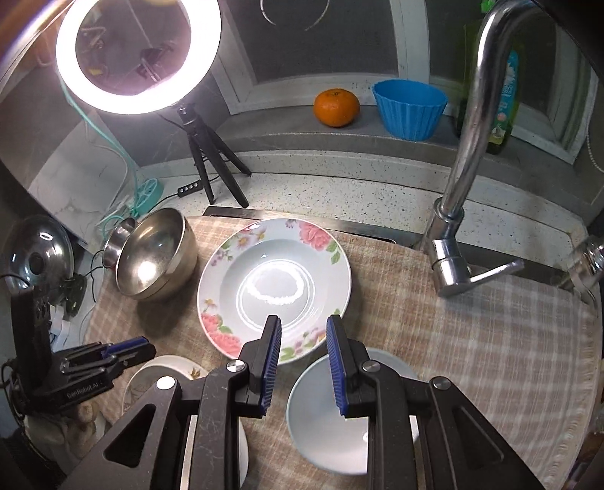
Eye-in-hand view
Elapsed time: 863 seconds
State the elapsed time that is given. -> The elapsed time is 863 seconds.
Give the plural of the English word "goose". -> Geese
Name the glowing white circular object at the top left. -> A ring light
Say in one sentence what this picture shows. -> A robot gripper reaches over dishes on a checked cloth beside a kitchen faucet and a window.
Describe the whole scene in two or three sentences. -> Plates and bowls sit on a brown checked cloth, with a black gripper in front and part of another robot arm at the left. A lit ring light on a tripod stands behind them, near a curved metal faucet. An orange fruit and a blue fluted cup rest on the window ledge.
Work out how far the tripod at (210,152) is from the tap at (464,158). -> ~34.3 centimetres
